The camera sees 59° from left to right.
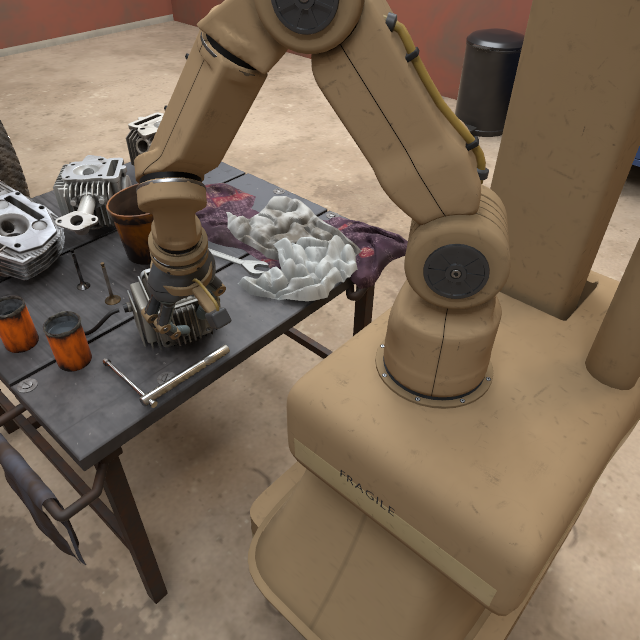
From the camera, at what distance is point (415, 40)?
277.8 centimetres

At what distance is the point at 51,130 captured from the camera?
243.8cm

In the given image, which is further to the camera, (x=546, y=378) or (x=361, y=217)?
(x=361, y=217)

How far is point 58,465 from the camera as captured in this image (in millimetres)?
979

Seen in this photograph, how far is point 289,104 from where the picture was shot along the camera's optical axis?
2709 millimetres

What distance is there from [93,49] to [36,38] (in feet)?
1.06

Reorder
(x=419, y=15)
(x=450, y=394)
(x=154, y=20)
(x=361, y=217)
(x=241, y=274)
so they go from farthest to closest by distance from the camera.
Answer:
(x=154, y=20), (x=419, y=15), (x=361, y=217), (x=241, y=274), (x=450, y=394)

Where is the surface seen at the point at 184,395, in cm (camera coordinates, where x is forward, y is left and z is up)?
(70.6, 16.9, -9.4)

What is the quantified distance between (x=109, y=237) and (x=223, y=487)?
51.9cm

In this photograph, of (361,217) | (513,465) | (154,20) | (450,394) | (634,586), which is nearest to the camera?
(513,465)

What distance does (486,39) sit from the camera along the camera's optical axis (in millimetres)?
2230

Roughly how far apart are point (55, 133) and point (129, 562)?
6.673ft

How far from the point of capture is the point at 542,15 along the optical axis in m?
0.52

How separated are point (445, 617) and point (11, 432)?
3.206ft

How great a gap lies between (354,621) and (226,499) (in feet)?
1.59

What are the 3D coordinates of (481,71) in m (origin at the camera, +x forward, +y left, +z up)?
(2.282, -0.650, 1.001)

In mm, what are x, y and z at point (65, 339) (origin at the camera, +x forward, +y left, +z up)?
(686, 308, -24)

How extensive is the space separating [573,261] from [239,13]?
0.43 m

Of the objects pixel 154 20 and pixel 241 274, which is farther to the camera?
pixel 154 20

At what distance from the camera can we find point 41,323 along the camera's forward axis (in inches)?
31.14

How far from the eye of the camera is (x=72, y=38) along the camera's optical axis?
347.7cm

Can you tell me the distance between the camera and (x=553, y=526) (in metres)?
0.47
